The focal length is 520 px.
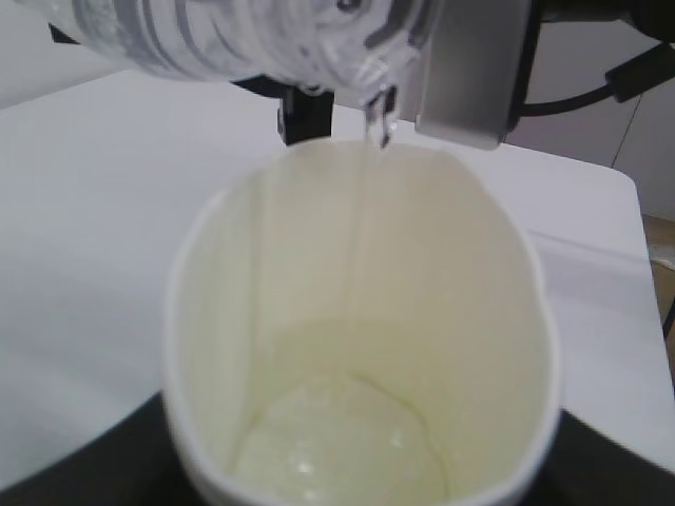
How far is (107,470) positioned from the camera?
0.068 meters

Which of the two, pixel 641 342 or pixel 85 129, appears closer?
pixel 641 342

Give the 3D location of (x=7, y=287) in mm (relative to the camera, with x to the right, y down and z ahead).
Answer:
(-182, 28, 289)

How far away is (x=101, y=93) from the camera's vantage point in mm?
574

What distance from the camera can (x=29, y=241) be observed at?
327mm

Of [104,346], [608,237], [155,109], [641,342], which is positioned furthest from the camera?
[155,109]

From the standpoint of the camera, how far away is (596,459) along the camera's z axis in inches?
2.79

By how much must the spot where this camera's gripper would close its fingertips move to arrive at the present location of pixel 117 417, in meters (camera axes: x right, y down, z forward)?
(-0.098, 0.048, 0.108)

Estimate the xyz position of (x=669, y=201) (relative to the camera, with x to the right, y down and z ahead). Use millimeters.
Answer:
(1185, -121, 1872)

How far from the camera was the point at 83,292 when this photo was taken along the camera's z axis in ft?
0.968

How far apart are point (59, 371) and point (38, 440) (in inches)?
1.49

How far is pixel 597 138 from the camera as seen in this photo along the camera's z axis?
6.228 ft

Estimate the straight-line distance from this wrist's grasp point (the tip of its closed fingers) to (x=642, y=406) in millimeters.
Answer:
231

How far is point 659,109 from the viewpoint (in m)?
1.764

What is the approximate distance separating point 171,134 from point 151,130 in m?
0.022

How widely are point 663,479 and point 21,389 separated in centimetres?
25.1

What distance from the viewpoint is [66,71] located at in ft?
1.923

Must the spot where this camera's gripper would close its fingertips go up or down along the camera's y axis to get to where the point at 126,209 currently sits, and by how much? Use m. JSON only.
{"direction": "up", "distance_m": 0.051}

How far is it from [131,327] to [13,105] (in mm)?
377

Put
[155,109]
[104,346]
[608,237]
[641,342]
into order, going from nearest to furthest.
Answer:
1. [104,346]
2. [641,342]
3. [608,237]
4. [155,109]

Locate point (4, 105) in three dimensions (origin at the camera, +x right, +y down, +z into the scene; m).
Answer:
(-0.329, -0.128, 0.517)

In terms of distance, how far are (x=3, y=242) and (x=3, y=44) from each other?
28.4cm

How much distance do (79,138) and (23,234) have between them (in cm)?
16.7

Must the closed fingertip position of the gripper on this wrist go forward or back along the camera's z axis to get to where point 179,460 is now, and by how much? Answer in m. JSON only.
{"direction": "back", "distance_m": 0.048}

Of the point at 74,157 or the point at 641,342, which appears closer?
the point at 641,342

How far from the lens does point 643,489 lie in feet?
0.205

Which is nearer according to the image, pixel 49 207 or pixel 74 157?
pixel 49 207
